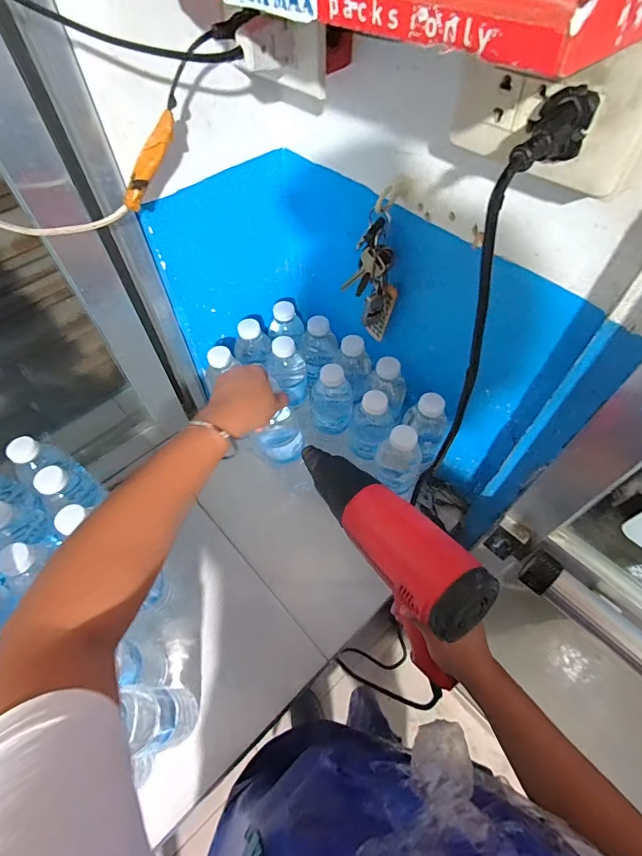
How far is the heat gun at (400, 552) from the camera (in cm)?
46.5
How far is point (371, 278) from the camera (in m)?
0.464
